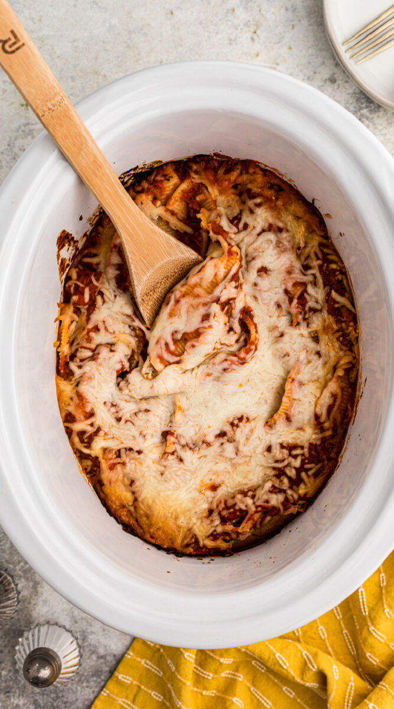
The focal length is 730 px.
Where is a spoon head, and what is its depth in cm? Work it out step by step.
Pixel: (163, 282)
Edge pixels: (139, 311), (191, 249)
Size in pixels = √((191 - 139)² + (311 - 249)²) = 81 px
Real size ≈ 5.2 cm
Distance = focal length · real size / size in pixels = 730 · 5.2 / 81 = 46.9 cm
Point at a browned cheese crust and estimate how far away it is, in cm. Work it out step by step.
Pixel: (212, 359)
Edge pixels: (186, 552), (237, 161)
Size in pixels = √((237 - 186)² + (552 - 161)²) = 394 px
Real size ≈ 25.7 cm
Distance = focal length · real size / size in pixels = 730 · 25.7 / 394 = 47.6 cm
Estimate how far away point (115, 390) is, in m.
0.472
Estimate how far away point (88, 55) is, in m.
0.511
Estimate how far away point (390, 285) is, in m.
0.424
